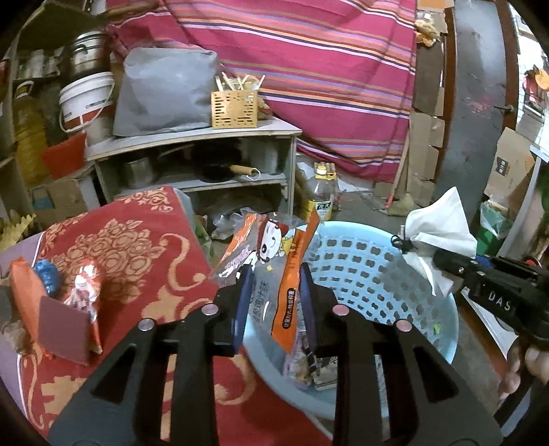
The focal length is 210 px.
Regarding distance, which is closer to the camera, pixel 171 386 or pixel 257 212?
pixel 171 386

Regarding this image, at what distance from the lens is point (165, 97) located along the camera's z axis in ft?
1.91

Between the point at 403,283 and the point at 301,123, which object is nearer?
the point at 403,283

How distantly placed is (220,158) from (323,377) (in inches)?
29.79

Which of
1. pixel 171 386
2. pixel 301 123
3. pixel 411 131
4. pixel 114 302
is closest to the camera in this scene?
pixel 171 386

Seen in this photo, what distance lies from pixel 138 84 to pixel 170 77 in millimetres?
134

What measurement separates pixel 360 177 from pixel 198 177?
108.5cm

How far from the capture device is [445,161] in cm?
110.7

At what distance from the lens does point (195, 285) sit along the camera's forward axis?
0.21 m

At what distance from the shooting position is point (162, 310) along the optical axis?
182 mm

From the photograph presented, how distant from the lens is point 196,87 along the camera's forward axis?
587 mm

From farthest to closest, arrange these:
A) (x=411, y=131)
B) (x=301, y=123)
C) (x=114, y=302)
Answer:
1. (x=411, y=131)
2. (x=301, y=123)
3. (x=114, y=302)

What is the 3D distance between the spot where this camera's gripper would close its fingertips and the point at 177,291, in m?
0.14

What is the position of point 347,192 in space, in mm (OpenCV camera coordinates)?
(524, -187, 1461)

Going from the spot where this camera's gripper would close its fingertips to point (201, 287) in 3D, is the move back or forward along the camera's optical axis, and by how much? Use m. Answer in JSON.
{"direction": "forward", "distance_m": 0.079}

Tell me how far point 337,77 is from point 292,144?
1.958 feet

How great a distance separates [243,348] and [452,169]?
1.64 m

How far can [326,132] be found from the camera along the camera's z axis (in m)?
1.07

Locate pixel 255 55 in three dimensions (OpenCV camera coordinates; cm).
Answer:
(-9.0, -74.7, 76.0)

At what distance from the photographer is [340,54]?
0.83 meters

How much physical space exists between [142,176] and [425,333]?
944mm

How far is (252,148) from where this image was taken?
80.7cm

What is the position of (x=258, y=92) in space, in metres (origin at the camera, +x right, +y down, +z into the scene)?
(-0.074, -0.591, 0.868)

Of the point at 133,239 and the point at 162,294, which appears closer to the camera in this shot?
the point at 162,294

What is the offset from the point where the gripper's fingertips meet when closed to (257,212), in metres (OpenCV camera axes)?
(-0.076, -0.060, 0.798)

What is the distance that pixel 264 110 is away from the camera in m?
0.80

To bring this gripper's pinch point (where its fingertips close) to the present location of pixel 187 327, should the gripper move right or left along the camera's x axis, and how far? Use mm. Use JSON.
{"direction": "left", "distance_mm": 32}
